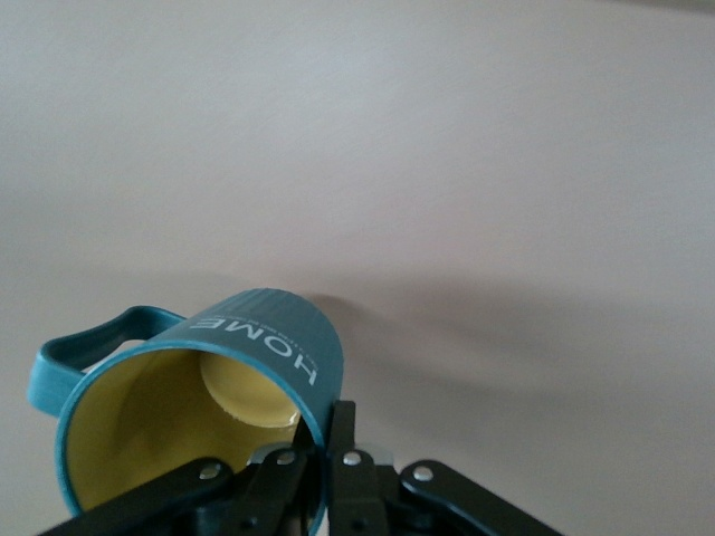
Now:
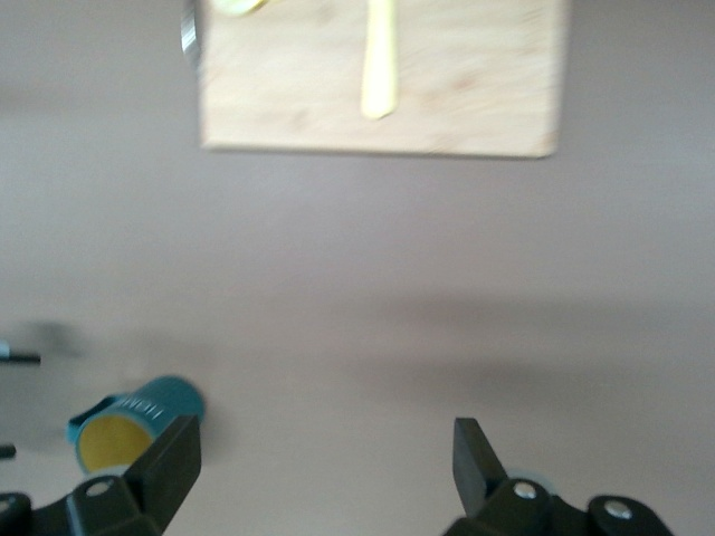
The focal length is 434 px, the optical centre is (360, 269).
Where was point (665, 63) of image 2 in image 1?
out of view
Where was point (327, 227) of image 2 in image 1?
[468, 116]
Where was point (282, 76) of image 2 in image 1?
out of view
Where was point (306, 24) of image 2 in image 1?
out of view
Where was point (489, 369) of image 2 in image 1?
[698, 405]
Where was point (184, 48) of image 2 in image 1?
out of view
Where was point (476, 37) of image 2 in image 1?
out of view
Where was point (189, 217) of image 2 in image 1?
[218, 64]
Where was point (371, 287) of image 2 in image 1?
[524, 236]
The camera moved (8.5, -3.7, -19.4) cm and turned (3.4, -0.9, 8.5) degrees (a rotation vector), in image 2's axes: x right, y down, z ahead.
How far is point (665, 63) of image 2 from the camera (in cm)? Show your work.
Match in image 1: out of view, so can't triangulate
Estimated depth ≈ 39.0 cm
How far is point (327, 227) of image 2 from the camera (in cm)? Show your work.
Match in image 1: (468, 116)
Lens distortion: small
Without the rotation = (468, 116) rotated by (-3.4, 0.9, -8.5) degrees = (451, 129)
Parallax in x = 451 - 327 = 124 px
Pixels from centre = 451 - 360 = 91 px
Depth = (focal length · move right - pixels from centre · move ahead) / parallax = (434 · 8.5 - 91 · (-19.4)) / 124 = (3689 - (-1765.4)) / 124 = 5454.4 / 124 = 44.0 cm
